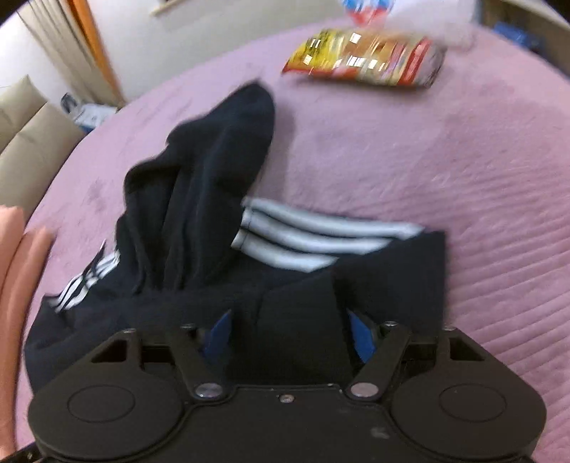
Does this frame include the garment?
yes
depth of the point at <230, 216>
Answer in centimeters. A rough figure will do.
roughly 22 centimeters
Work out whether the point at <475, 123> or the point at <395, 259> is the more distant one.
the point at <475, 123>
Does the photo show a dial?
no
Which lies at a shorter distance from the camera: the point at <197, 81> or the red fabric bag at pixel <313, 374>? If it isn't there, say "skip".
skip
